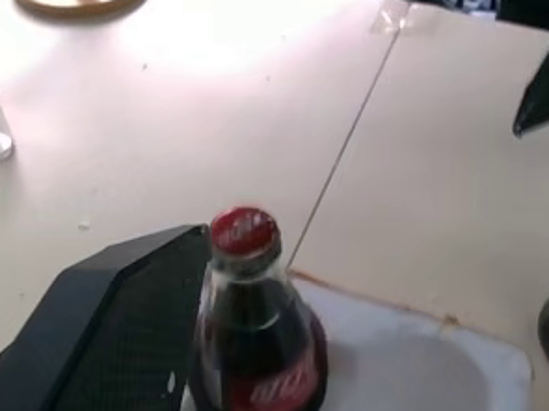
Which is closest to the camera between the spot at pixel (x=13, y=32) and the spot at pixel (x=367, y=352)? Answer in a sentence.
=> Pretty sure it's the spot at pixel (x=367, y=352).
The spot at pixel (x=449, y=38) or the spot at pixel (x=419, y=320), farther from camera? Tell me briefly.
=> Farther: the spot at pixel (x=449, y=38)
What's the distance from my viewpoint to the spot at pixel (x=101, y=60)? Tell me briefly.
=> 65.1 cm from the camera.
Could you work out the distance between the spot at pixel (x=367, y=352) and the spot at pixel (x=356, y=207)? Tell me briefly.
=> Estimated: 17.5 cm.
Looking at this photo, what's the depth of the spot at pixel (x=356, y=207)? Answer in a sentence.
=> It's about 51.4 cm away.
